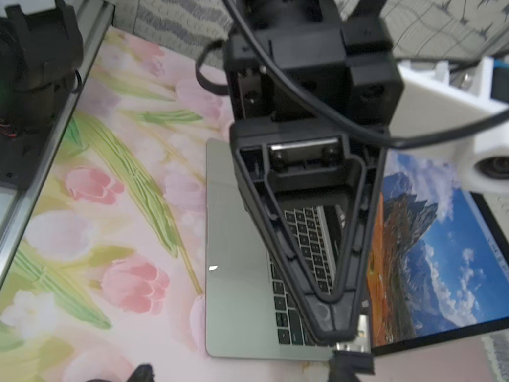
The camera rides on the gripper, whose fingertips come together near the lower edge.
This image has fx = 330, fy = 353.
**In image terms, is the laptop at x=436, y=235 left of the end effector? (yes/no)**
No

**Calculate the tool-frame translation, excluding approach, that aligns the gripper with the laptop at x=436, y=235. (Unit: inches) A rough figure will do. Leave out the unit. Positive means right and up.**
10, -6

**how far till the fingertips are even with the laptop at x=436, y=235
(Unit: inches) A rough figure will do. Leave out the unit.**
11

